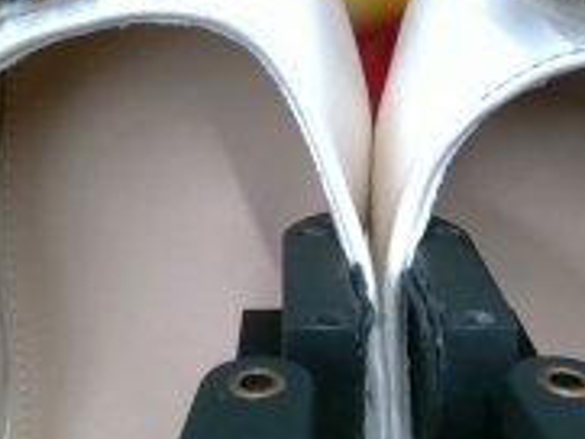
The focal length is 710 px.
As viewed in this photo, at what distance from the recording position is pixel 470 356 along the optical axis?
0.072 m

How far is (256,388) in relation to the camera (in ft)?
0.226

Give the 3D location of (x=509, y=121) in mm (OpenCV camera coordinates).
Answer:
(45, -20, 145)

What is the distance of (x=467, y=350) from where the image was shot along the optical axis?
0.236 ft

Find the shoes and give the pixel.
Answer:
[150,172]

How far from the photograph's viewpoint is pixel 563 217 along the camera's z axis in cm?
14.4

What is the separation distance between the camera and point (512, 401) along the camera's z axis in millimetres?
65

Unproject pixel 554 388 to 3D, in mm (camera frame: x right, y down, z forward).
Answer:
(25, 16, 66)

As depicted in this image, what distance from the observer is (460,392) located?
0.073m

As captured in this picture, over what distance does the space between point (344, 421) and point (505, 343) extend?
0.019 metres

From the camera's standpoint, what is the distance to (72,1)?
10.0 centimetres

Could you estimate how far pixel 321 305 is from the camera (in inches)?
3.07
